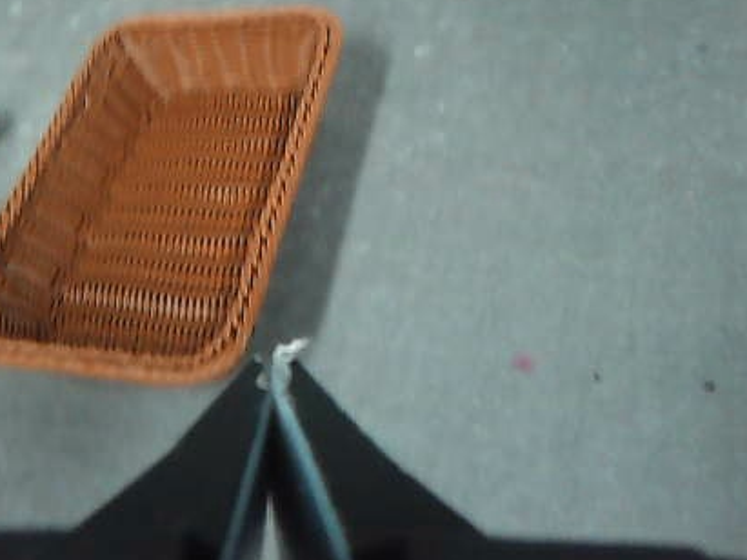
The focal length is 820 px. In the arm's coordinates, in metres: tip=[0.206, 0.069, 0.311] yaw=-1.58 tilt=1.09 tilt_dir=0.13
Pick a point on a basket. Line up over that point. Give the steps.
Basket: pixel (120, 266)
Where the gripper would land: below the image
Error right in the image ≈ -0.182 m
Error up in the image ≈ 0.262 m
Image right, in the arm's axes = (cos(yaw), sin(yaw)) = (cos(-1.58), sin(-1.58)) = (-0.009, -1.000)
Image up, in the arm's axes = (-sin(yaw), cos(yaw)) = (1.000, -0.009)
Move = error right * image right + error up * image up = -0.182 * (-0.009, -1.000) + 0.262 * (1.000, -0.009) = (0.264, 0.180) m
Goal = tip + move = (0.206, 0.069) + (0.264, 0.180) = (0.470, 0.249) m
Length of the move = sqrt(0.264^2 + 0.180^2) = 0.320 m
Lined up already (within 0.02 m)? 0.320 >= 0.02, so no
